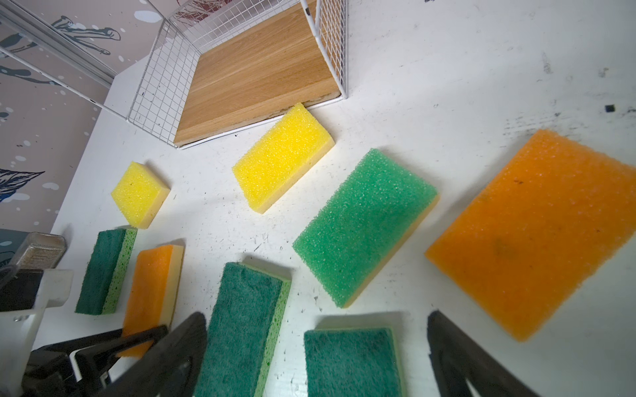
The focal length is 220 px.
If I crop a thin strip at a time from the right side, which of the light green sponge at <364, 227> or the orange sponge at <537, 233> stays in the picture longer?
The light green sponge.
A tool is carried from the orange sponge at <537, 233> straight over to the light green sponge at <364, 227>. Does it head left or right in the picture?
Left.
